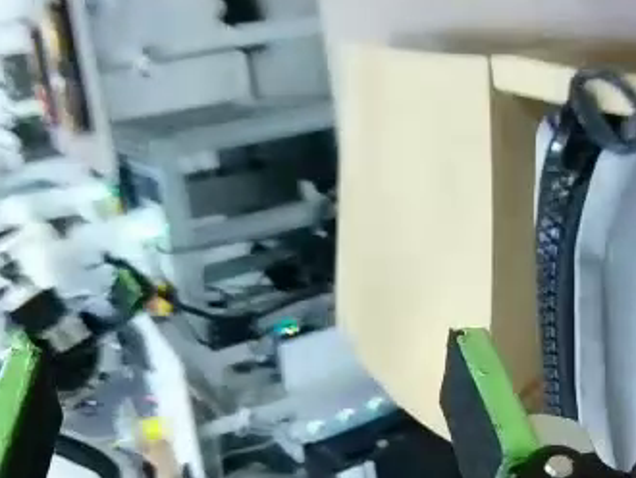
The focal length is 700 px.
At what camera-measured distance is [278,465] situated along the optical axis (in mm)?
2438

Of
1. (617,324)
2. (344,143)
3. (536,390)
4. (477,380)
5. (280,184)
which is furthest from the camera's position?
(280,184)

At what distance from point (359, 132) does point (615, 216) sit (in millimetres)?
232

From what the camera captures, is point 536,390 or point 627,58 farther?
point 536,390

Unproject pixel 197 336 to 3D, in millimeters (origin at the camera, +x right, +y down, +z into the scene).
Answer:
(-350, 291, 2052)

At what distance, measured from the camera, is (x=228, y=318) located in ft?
6.719

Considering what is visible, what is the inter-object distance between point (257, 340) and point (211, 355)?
0.159 m

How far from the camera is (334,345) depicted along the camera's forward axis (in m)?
2.311

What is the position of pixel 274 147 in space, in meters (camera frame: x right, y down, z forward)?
(-0.152, -0.325, 2.488)

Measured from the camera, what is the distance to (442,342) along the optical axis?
0.436 m

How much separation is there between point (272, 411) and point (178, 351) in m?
0.367

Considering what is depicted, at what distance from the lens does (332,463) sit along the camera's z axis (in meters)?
2.012

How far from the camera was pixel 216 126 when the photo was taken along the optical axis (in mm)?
1960

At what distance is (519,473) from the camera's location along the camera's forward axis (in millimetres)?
104

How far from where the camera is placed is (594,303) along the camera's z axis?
0.316 metres

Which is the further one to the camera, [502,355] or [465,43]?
[465,43]

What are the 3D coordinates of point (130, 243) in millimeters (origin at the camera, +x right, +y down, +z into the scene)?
(-539, 18, 1982)

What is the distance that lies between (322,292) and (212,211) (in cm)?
45.3

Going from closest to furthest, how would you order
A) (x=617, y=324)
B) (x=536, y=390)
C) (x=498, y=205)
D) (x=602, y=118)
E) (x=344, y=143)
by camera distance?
1. (x=602, y=118)
2. (x=617, y=324)
3. (x=498, y=205)
4. (x=536, y=390)
5. (x=344, y=143)

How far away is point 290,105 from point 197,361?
2.889 ft

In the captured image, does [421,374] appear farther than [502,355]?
Yes

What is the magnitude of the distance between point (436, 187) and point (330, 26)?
27.8cm

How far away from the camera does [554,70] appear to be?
0.978ft
